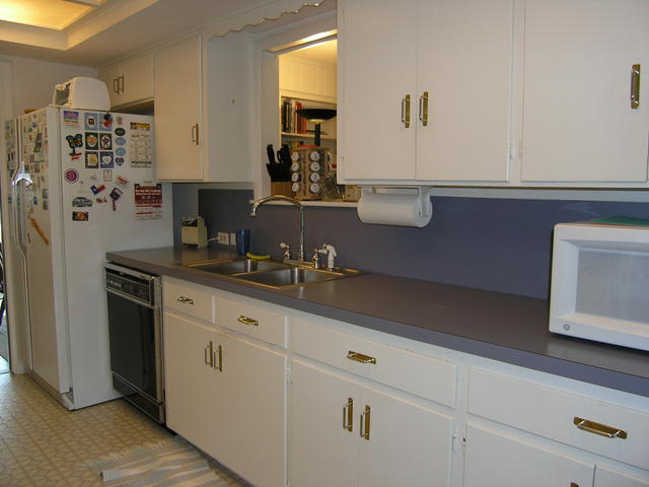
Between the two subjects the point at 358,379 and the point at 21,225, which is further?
the point at 21,225

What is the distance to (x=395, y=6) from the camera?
1.92 meters

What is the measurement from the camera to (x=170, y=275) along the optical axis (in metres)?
2.63

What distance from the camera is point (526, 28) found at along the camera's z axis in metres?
1.57

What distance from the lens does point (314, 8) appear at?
8.23 feet

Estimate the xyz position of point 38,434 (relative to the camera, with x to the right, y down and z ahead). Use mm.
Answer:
(-1543, 1029, 2838)

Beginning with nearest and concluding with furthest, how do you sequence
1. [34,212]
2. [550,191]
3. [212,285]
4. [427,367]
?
[427,367], [550,191], [212,285], [34,212]

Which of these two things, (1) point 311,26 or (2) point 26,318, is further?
(2) point 26,318

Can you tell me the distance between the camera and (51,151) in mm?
2951

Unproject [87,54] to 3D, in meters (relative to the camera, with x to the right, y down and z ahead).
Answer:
(-1.58, -1.26, 3.52)

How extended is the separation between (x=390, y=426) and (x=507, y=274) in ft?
2.48

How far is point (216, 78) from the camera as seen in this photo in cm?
289

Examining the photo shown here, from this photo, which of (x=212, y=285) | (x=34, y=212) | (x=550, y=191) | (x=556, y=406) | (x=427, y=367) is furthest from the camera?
(x=34, y=212)

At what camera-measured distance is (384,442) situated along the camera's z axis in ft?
5.50

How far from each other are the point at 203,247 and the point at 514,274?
206 cm

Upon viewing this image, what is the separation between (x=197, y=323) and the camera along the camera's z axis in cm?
249

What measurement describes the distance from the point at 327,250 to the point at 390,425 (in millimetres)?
1109

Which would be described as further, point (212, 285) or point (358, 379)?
point (212, 285)

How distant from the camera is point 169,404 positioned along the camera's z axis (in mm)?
2744

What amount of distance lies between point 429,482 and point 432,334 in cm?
45

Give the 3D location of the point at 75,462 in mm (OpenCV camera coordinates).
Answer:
(-1216, 1067, 2574)

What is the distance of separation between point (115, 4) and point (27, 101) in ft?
4.34

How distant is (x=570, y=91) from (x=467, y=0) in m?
0.47
